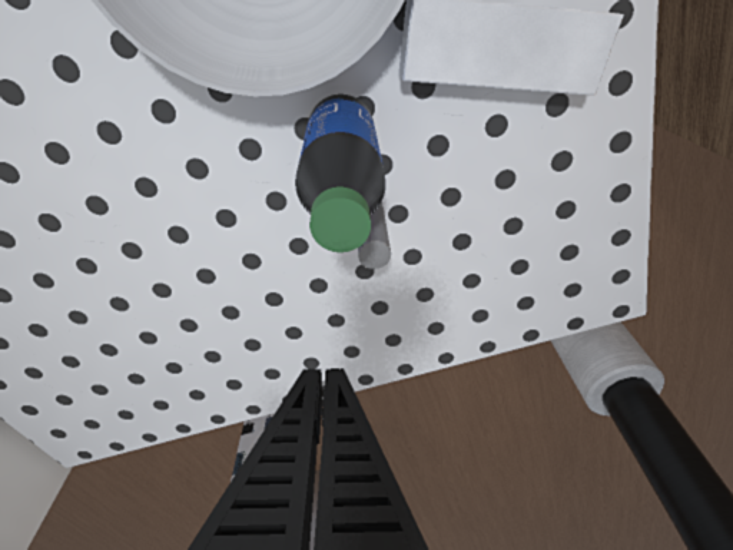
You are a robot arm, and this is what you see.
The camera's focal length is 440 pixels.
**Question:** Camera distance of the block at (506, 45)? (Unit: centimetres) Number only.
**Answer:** 29.4

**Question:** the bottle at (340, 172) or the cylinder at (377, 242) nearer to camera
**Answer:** bottle

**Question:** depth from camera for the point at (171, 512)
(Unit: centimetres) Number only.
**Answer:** 234.8

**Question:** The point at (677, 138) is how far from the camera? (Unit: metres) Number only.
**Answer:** 1.302

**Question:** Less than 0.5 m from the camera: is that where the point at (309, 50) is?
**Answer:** Yes.

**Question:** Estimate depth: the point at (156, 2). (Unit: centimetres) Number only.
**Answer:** 27.1

